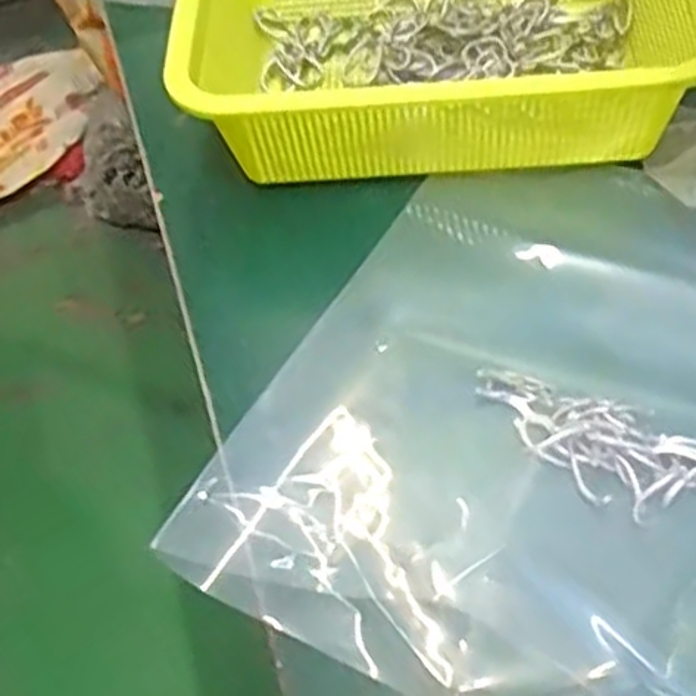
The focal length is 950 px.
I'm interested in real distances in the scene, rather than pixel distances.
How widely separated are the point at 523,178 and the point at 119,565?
836 mm

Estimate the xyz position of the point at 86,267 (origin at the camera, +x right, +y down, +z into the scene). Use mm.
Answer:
(-402, -123, 1472)

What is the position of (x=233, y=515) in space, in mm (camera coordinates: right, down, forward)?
(-46, 68, 379)

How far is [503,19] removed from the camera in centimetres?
55.3

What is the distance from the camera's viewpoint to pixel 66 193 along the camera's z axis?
1559 mm

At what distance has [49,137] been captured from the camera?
1577 millimetres

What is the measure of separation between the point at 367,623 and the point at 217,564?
63 mm

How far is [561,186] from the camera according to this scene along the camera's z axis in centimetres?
50.1

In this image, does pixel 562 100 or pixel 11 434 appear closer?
pixel 562 100

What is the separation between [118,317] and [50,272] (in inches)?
7.39

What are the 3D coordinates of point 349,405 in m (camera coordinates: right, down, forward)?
(0.001, 0.025, 0.412)

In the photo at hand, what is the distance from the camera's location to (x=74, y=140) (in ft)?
5.190

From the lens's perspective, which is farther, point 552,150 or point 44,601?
point 44,601

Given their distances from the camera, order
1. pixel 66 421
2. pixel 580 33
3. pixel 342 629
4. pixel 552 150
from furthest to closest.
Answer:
pixel 66 421
pixel 580 33
pixel 552 150
pixel 342 629

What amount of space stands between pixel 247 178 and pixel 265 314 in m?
0.085

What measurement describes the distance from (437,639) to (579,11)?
38.3 centimetres

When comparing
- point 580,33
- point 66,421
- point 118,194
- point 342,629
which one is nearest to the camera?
point 342,629

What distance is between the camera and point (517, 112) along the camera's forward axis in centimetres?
45.0

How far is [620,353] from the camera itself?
430 mm

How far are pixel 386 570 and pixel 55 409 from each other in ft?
3.422

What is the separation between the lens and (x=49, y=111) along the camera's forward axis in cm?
156.5

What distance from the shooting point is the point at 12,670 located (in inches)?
43.79

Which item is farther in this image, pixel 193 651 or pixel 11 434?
pixel 11 434
